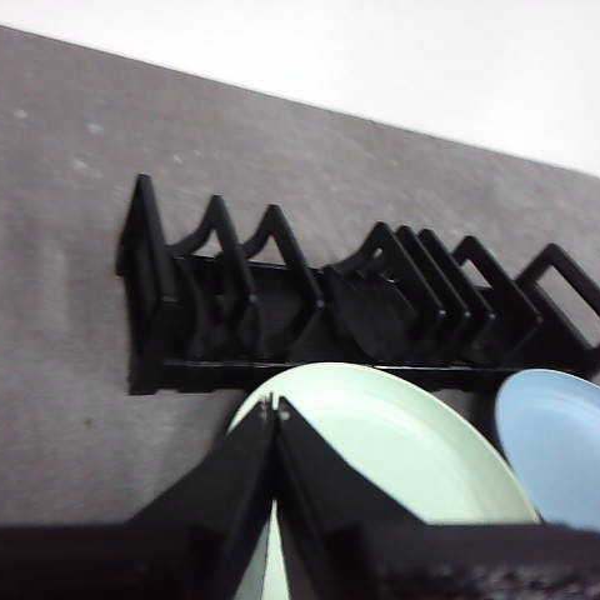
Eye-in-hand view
the blue plate at (584, 453) left-right relation to gripper: Right.
left/right shift for the green plate at (393, 430): 80 mm to the right.
fingertip plane to the green plate at (393, 430): 212 mm.
the green plate at (393, 430) vert. offset from the gripper's centerline, wrist cam: 143 mm down.
Cam view up-or-down from the tool axis for the blue plate at (584, 453): Down.
